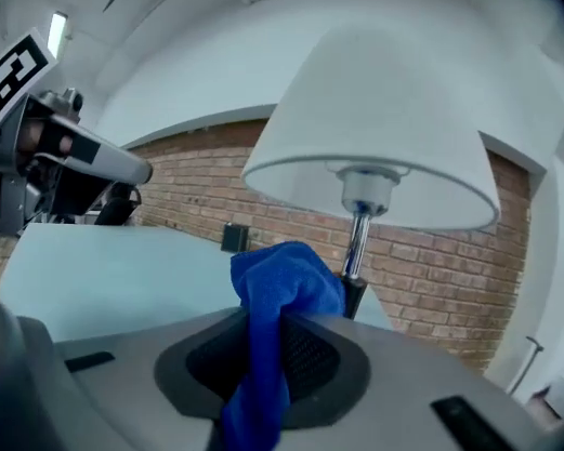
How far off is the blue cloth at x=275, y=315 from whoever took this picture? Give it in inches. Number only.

3.6

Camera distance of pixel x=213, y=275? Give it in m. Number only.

0.420

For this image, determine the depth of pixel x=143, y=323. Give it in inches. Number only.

6.6

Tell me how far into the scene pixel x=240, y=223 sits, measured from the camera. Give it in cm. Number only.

80.2

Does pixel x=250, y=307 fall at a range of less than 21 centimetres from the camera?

Yes

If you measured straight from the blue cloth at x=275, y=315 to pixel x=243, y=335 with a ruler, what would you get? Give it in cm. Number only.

2.4

